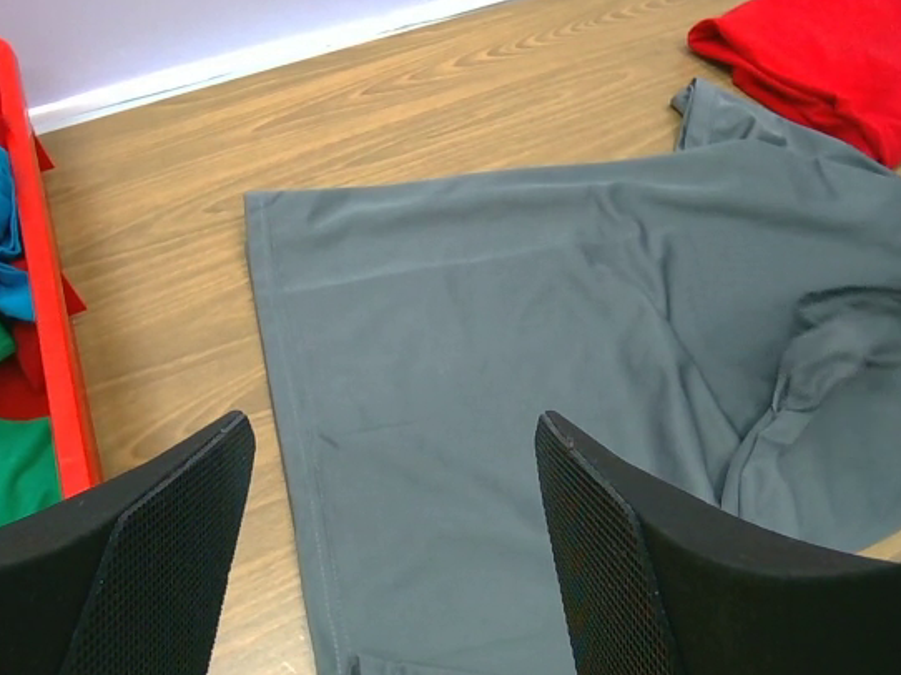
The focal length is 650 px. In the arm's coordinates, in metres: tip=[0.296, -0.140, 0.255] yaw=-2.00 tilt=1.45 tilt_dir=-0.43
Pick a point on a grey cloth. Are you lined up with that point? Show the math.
Grey cloth: pixel (722, 303)
Going straight down, the gripper lands at: (401, 619)
Offset right in the picture: about 0.224 m
Offset up in the picture: about 0.207 m
Picture right, in the arm's axes = (cos(yaw), sin(yaw)) = (cos(-2.00), sin(-2.00)) = (-0.416, -0.909)
Picture up, in the arm's axes = (-sin(yaw), cos(yaw)) = (0.909, -0.416)
Move = offset right * picture right + offset up * picture up = 0.224 * (-0.416, -0.909) + 0.207 * (0.909, -0.416) = (0.095, -0.290) m
Target = tip + move = (0.296, -0.140) + (0.095, -0.290) = (0.391, -0.430) m
Length of the move = sqrt(0.095^2 + (-0.290)^2) = 0.305 m
Lined up (within 0.02 m)? 0.305 >= 0.02, so no
